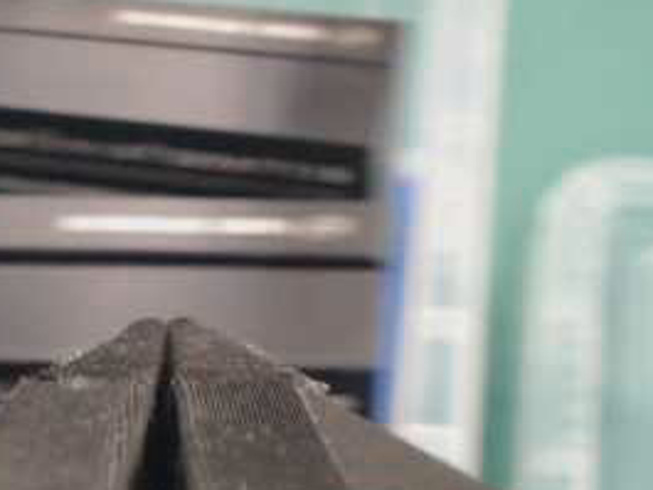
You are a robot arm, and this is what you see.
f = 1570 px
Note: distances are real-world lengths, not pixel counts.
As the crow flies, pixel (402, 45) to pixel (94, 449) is thirty-five centimetres.
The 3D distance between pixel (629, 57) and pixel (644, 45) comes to one centimetre.
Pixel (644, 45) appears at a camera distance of sixty-three centimetres.
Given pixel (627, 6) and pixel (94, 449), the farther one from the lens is pixel (627, 6).
